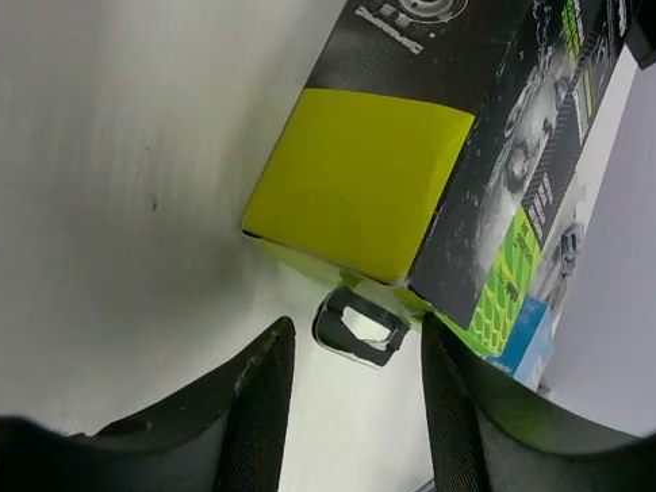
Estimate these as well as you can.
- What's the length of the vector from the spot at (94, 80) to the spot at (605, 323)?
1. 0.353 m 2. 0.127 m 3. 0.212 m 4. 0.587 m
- 4. 0.587 m
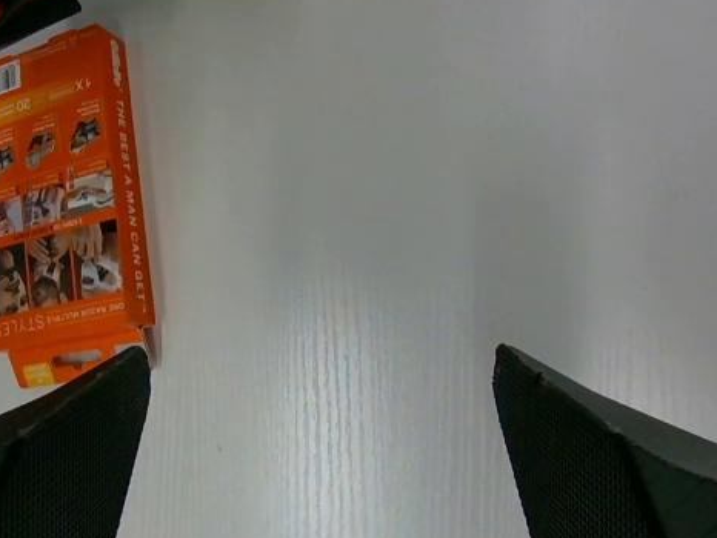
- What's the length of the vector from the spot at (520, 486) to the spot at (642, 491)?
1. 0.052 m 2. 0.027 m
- 1. 0.052 m
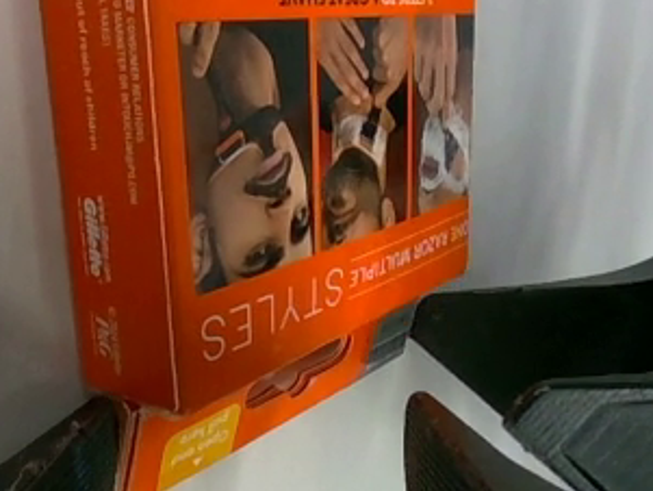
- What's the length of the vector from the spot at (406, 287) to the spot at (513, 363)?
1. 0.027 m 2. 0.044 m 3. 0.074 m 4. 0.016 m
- 3. 0.074 m
